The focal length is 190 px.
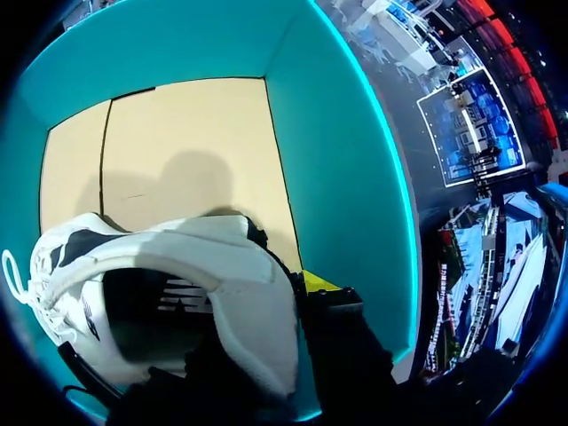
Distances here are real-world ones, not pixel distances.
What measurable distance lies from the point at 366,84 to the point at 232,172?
0.482 ft

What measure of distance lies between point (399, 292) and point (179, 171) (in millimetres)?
207

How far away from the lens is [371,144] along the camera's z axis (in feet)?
0.301

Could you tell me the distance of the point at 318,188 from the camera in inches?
5.82

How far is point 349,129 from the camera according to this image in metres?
0.104

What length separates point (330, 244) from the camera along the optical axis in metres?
0.143

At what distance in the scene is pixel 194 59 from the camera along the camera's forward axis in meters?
0.141

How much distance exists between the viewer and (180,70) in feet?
0.488

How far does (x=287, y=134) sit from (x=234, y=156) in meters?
0.059

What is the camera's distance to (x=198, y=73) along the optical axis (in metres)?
0.165

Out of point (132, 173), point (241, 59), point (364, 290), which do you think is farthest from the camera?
point (241, 59)

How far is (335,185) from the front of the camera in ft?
0.417

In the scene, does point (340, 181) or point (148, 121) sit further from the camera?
point (148, 121)

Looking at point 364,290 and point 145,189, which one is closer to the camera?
point 364,290

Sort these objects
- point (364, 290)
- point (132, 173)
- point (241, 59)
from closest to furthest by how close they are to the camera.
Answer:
1. point (364, 290)
2. point (132, 173)
3. point (241, 59)

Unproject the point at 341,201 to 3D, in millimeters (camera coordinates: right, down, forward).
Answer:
(36, -2, 125)

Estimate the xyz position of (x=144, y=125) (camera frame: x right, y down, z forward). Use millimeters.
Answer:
(-160, -88, 150)

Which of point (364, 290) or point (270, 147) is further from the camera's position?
point (270, 147)

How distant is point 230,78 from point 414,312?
0.958 feet

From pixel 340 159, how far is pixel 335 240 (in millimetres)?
59

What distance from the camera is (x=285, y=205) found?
0.665ft

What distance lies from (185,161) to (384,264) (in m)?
0.193

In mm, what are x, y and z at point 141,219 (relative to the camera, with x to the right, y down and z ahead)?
(-145, 15, 144)
